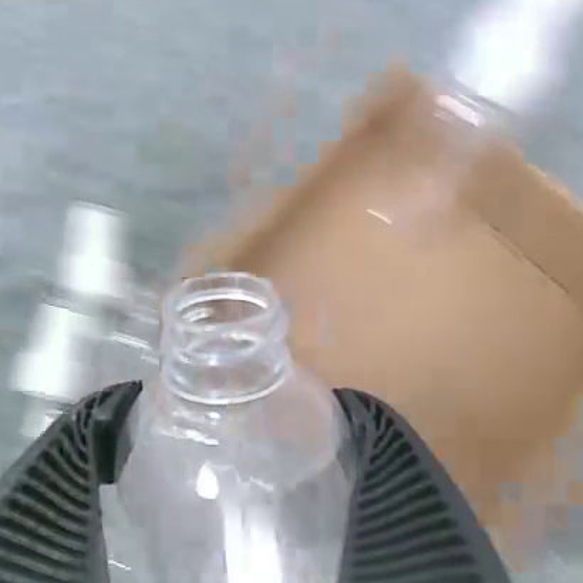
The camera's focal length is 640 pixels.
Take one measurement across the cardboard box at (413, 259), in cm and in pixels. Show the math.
Actual size ~ 15.6 cm
Edges: (309, 168), (577, 401)
Size in the image = sqrt((577 - 309)**2 + (401 - 168)**2) = 355 px
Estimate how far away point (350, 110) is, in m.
0.347
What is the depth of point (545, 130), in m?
0.365
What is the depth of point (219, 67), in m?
0.343
